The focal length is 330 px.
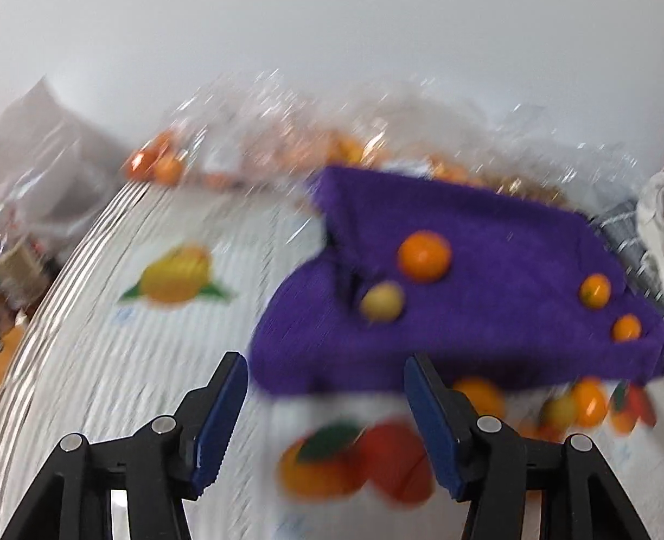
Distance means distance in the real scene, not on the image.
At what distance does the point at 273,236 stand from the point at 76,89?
42.8cm

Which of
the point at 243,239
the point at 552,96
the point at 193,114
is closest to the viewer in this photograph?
the point at 243,239

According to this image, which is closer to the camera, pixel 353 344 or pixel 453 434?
pixel 453 434

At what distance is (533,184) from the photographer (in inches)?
14.47

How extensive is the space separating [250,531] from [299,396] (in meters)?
0.081

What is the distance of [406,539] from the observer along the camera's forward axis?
0.122 metres

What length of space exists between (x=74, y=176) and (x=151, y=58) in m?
0.188

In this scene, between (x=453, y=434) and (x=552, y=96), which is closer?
(x=453, y=434)

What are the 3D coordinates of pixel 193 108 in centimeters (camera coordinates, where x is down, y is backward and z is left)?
(-16.6, -29.2, 14.1)

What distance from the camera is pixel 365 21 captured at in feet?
1.062

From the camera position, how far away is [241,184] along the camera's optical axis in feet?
1.009

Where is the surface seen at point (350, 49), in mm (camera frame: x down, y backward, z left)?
(-274, -348, -24)

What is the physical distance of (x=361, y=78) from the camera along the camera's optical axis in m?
0.369

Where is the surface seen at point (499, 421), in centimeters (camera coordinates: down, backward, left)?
(3.9, -7.2, -4.4)

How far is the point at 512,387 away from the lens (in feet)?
0.611

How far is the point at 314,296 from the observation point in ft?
0.597

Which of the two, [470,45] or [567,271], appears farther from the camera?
[470,45]

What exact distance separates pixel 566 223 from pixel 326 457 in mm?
376

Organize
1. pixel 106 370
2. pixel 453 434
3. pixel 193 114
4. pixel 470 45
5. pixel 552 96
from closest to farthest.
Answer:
pixel 453 434 → pixel 106 370 → pixel 193 114 → pixel 470 45 → pixel 552 96

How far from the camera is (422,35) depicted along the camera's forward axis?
333 mm

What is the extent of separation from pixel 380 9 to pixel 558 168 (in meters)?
0.293

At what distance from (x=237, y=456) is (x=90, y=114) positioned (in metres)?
0.519

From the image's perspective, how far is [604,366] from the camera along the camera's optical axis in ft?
0.619
